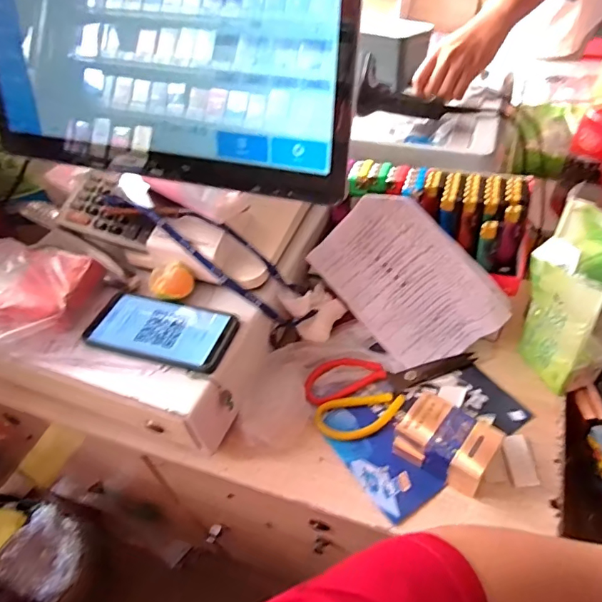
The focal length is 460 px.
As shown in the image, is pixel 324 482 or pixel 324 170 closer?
pixel 324 170

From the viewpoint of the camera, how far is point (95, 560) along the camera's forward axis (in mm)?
1106

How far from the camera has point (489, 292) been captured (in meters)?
0.495

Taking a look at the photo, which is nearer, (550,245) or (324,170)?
(324,170)

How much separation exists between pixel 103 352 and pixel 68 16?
1.358 metres

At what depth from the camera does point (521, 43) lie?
120.2 cm

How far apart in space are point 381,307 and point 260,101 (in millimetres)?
881

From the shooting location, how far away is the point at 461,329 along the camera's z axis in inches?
21.01

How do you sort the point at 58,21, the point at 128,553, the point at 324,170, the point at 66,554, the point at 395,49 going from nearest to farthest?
the point at 324,170 → the point at 395,49 → the point at 66,554 → the point at 128,553 → the point at 58,21

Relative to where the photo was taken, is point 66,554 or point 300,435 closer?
point 300,435

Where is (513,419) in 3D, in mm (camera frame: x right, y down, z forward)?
(227, 126, 478)

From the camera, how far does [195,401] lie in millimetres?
435

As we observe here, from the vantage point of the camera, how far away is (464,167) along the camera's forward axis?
1.892 feet

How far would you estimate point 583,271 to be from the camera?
1.642ft

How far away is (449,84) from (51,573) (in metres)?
1.173

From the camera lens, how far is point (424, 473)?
44.8 cm

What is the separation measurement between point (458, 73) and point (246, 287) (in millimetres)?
442

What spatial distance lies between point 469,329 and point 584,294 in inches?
5.64

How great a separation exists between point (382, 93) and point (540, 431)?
488 mm

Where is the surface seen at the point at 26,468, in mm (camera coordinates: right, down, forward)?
(-696, 427, 1214)

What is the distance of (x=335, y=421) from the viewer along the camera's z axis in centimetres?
50.5

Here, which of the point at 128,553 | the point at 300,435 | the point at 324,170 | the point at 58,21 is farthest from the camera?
the point at 58,21

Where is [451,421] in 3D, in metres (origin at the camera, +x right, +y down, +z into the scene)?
(0.147, 0.117, 0.439)
